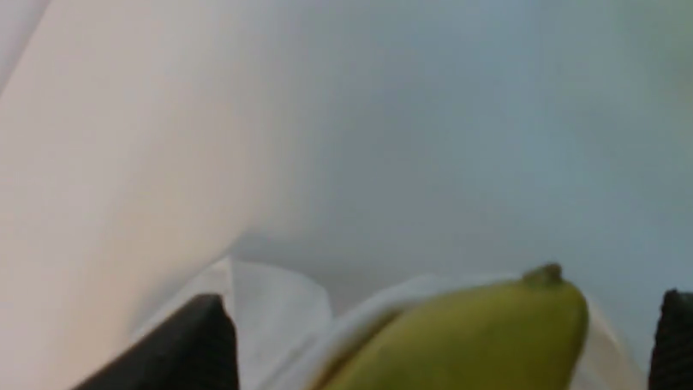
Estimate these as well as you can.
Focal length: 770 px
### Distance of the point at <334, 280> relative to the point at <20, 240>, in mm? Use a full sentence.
Taking depth into account, the point at <20, 240> and the point at <334, 280> are 103 millimetres apart.

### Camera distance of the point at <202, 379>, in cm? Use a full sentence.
The point at <202, 379> lies at roughly 10.7 centimetres from the camera.

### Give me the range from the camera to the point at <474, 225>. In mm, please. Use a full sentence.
The range from the camera to the point at <474, 225> is 203 millimetres.

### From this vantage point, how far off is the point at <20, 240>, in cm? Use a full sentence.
Along the camera's viewing axis, the point at <20, 240> is 25.3 centimetres out.

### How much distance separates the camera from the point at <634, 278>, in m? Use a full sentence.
The camera sees the point at <634, 278> at a depth of 0.188 metres.

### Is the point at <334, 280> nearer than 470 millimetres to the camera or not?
yes

